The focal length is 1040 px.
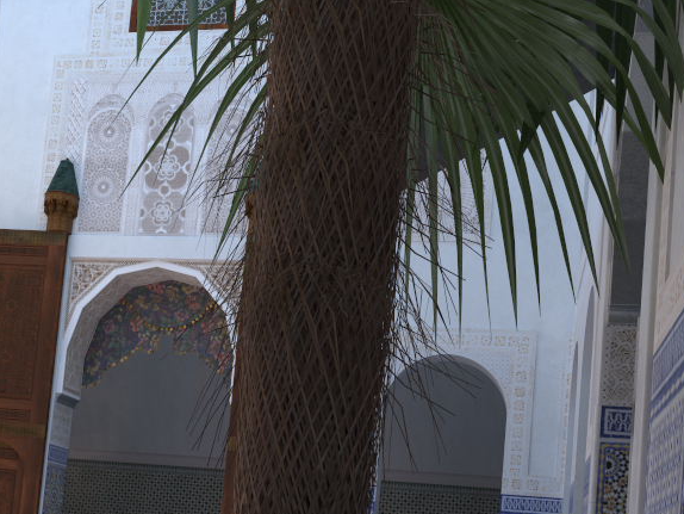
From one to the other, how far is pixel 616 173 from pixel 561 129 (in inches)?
101

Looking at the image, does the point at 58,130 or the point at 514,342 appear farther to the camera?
the point at 58,130

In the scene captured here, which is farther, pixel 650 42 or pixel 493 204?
pixel 493 204

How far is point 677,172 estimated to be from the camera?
1.93 metres

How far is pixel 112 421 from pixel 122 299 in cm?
223

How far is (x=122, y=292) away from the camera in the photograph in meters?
6.25

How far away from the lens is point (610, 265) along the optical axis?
3.28 m

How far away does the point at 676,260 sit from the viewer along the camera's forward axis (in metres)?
1.84

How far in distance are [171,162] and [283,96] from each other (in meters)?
5.21

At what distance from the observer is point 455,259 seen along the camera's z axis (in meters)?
5.75

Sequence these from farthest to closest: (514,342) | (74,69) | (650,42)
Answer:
1. (74,69)
2. (514,342)
3. (650,42)

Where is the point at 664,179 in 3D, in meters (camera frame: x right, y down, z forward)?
(0.60, -0.14, 2.07)

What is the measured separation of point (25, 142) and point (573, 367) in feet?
11.4

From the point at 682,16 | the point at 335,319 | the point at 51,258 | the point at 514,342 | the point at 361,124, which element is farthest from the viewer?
the point at 51,258

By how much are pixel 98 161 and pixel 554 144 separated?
4428mm

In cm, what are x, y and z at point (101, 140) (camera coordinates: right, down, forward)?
(-141, -68, 630)

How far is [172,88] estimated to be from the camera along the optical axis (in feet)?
20.7

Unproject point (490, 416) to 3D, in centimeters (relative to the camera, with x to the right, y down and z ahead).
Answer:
(110, 117, 774)

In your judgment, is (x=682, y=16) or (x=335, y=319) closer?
(x=335, y=319)

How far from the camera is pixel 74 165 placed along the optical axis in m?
6.29

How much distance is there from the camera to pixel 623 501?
306 centimetres

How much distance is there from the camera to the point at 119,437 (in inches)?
321

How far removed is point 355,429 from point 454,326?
15.4 feet
